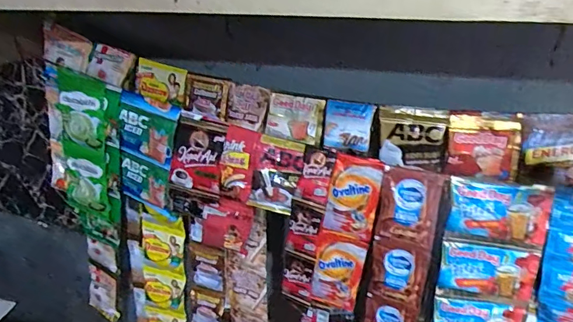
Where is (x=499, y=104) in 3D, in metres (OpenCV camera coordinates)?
(0.325, -0.087, 0.678)

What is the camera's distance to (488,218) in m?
0.555

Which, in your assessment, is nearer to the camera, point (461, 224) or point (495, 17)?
point (495, 17)

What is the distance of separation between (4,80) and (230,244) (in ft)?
1.880

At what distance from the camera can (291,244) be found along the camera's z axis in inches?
25.34

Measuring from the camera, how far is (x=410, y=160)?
59.3 cm

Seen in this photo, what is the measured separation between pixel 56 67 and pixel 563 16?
66.8 centimetres

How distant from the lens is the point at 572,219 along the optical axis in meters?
0.525

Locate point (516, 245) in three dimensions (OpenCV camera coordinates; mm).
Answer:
(288, 106, 557)

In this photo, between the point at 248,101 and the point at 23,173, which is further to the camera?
the point at 23,173

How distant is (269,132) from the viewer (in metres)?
0.642

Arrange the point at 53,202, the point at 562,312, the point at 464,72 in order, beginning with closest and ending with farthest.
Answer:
1. the point at 562,312
2. the point at 464,72
3. the point at 53,202

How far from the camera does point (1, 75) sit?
855 millimetres

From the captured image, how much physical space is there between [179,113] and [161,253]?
0.297 metres

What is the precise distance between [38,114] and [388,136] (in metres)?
0.723

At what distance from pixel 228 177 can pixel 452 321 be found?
0.376 m

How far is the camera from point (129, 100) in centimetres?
66.9

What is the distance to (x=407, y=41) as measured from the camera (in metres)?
0.645

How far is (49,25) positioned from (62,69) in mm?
84

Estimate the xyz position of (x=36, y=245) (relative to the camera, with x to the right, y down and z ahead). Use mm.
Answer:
(-676, 228, 1200)

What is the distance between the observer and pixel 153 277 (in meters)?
0.848

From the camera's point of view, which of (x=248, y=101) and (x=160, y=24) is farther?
(x=248, y=101)

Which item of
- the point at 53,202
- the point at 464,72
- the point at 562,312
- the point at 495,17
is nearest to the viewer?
the point at 495,17
